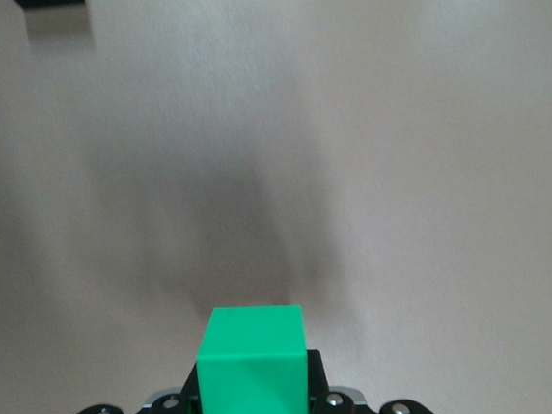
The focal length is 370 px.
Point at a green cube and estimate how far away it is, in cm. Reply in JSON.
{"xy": [251, 357], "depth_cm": 12.0}
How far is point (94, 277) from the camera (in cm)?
20.5
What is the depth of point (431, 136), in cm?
21.4
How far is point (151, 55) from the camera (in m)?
0.212
